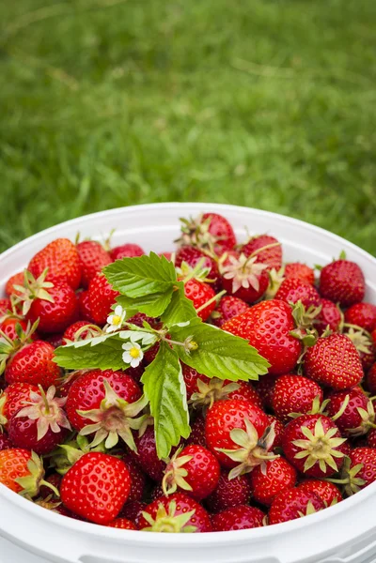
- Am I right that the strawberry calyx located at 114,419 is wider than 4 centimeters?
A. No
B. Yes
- A. No
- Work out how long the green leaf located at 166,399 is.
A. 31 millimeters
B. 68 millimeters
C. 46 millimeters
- C. 46 millimeters
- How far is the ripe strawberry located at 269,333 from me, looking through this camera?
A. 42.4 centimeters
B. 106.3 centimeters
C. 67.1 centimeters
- A. 42.4 centimeters
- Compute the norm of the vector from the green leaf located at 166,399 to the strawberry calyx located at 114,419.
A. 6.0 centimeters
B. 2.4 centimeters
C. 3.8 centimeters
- B. 2.4 centimeters
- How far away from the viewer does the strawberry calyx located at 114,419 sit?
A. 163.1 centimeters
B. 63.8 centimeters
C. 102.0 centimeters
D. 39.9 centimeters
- D. 39.9 centimeters
